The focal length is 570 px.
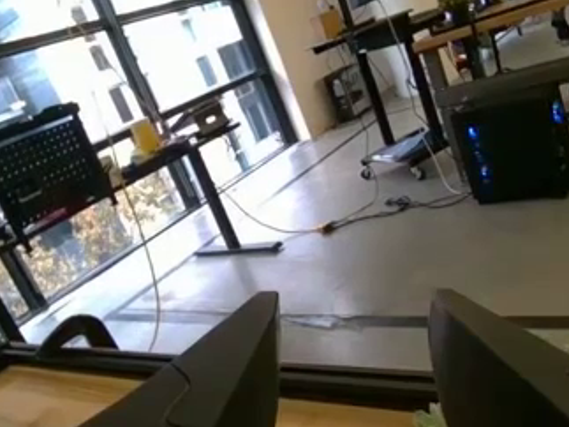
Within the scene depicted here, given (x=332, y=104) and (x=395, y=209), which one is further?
(x=332, y=104)

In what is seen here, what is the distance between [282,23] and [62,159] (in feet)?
10.194

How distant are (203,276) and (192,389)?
3.585 metres

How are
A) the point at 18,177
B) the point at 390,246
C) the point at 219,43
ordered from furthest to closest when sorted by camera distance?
the point at 219,43
the point at 390,246
the point at 18,177

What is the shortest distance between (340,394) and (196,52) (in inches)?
192.11

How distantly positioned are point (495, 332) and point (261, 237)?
12.282 feet

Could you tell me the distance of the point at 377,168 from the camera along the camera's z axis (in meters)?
4.370

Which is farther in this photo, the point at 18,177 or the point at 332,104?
the point at 332,104

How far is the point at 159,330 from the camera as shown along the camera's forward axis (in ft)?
9.990

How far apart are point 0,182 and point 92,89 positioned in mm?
2120

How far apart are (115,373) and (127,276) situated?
3671 mm

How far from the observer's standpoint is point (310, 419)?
1.359ft

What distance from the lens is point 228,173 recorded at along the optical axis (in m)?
5.260

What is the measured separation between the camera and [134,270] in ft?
13.711

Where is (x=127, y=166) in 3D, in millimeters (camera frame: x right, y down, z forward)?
(-822, -245, 3019)

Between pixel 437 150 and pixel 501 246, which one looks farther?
pixel 437 150

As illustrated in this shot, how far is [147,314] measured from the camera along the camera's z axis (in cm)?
332.1

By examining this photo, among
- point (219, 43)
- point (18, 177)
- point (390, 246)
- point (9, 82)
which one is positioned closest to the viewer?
point (18, 177)

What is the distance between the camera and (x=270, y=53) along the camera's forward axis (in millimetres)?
5270

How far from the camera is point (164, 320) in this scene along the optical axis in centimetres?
314.7

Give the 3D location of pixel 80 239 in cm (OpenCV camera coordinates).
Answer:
(-148.2, 18.6, 417.6)

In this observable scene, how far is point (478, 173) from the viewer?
3.144 metres

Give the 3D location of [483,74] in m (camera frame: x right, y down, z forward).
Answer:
(1.102, -0.765, 3.126)
